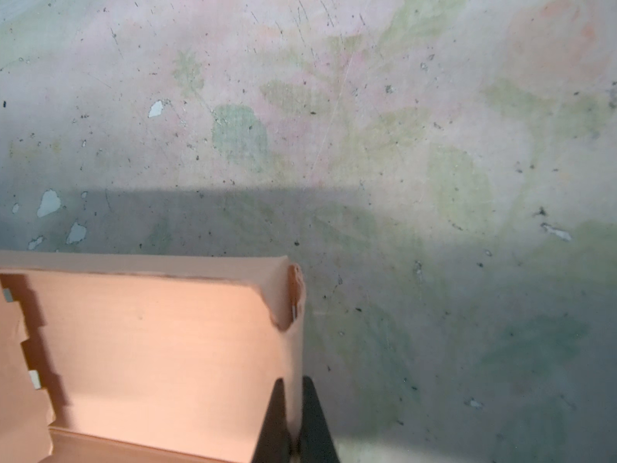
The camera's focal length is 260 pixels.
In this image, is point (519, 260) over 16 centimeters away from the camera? no
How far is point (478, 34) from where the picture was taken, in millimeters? Around 145 millimeters.
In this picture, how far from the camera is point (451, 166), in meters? It's roughly 0.135 meters from the lens.
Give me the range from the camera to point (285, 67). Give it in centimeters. That's 16.0 centimeters.
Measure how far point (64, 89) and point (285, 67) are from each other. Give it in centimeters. Roughly 17.3 centimeters.
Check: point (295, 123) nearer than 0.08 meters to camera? no
